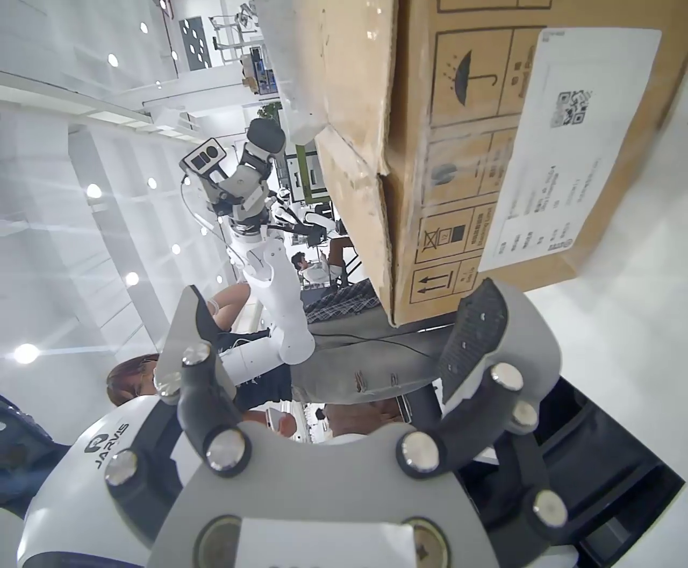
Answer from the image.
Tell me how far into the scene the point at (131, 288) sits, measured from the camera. 450.8 cm
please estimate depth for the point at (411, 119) 10.9 cm
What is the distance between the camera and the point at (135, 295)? 455.7 cm
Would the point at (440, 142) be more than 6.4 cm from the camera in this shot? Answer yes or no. Yes
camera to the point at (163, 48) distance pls 501.2 cm
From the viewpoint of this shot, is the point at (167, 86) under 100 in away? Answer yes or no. No
